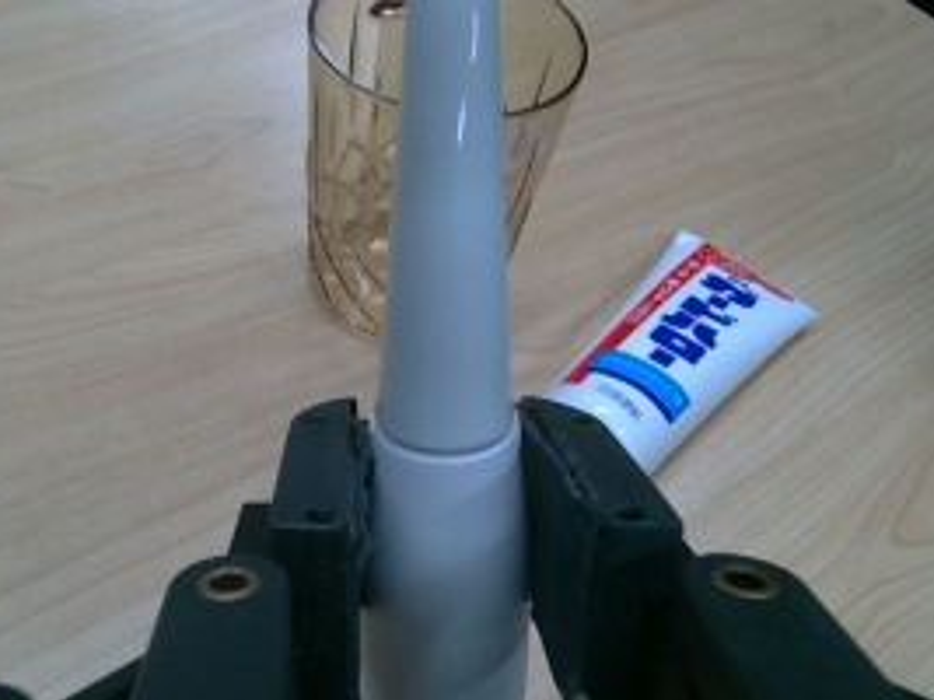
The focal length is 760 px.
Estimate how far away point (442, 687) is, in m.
0.096
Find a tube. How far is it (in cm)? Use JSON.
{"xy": [708, 320], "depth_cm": 25.9}
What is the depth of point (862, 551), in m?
0.248
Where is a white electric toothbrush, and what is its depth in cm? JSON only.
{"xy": [446, 621], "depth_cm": 9.3}
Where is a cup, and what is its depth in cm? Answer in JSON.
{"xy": [351, 183], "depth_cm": 21.8}
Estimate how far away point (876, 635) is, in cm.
23.4
